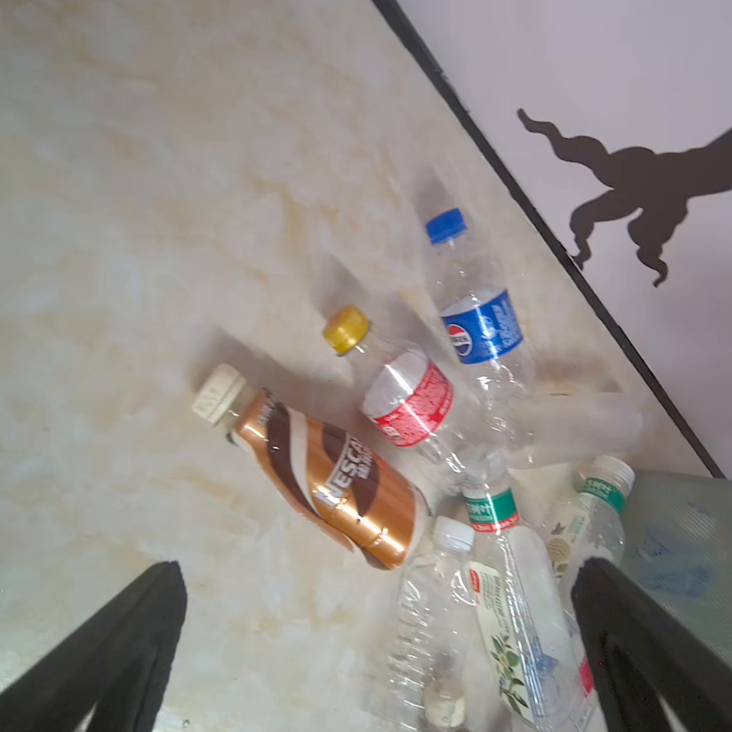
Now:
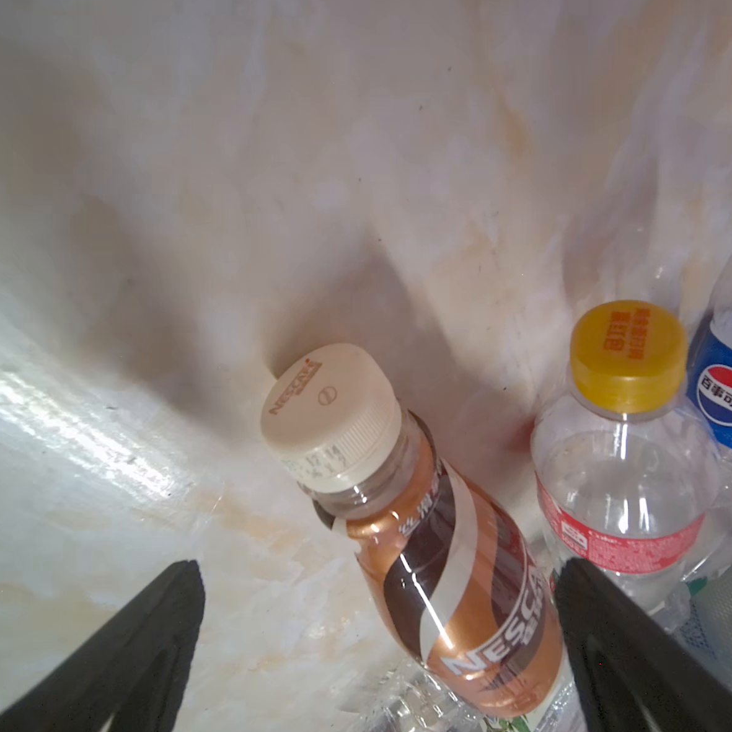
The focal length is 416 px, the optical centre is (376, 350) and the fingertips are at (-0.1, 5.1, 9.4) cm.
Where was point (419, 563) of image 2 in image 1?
[275, 437]
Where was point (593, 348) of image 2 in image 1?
[330, 330]
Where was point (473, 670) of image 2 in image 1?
[337, 496]
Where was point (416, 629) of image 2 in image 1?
[294, 481]
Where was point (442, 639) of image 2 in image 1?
[308, 480]
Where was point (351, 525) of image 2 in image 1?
[237, 429]
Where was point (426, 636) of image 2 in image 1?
[301, 483]
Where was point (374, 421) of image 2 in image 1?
[227, 376]
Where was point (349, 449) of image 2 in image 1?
[219, 388]
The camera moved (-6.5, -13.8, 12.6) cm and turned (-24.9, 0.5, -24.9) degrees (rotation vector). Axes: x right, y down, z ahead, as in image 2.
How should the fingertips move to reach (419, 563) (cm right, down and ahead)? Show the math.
Match in image 1: (275, 437)
Lens distortion: small
Corrected for the turn = (275, 437) rotated by (24.9, -0.5, 24.9) degrees = (280, 205)
Disparity in y = 205 - 563 = -358 px
Pixels from centre = 205 - 350 = -145 px
Depth = (focal length × move down - pixels from centre × move ahead) / disparity = (416 × (-13.8) - (-145) × 12.6) / (-358) = (-5740.8 - (-1827)) / (-358) = -3913.8 / (-358) = 10.9 cm
Right of the camera ≈ 1.1 cm
Down from the camera ≈ 5.2 cm
Offset = (right, down, depth) - fingertips = (1.1, 5.2, 10.9) - (-0.1, 5.1, 9.4) = (1.2, 0.1, 1.5) cm
Between the fingers? maybe
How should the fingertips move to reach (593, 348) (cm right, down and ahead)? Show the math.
Match in image 1: (330, 330)
Lens distortion: small
Corrected for the turn = (330, 330) rotated by (24.9, -0.5, 24.9) degrees = (377, 116)
Disparity in y = 116 - 348 = -232 px
Pixels from centre = 116 - 350 = -234 px
Depth = (focal length × move down - pixels from centre × move ahead) / disparity = (416 × (-13.8) - (-234) × 12.6) / (-232) = (-5740.8 - (-2948.4)) / (-232) = -2792.4 / (-232) = 12.0 cm
Right of the camera = (x - centre x) × depth / focal length = (593 - 376) × 12.0 / 416 = 6.3 cm
Down from the camera = (y - centre y) × depth / focal length = (348 - 350) × 12.0 / 416 = -0.1 cm
Offset = (right, down, depth) - fingertips = (6.3, -0.1, 12.0) - (-0.1, 5.1, 9.4) = (6.4, -5.2, 2.6) cm
Between the fingers? no
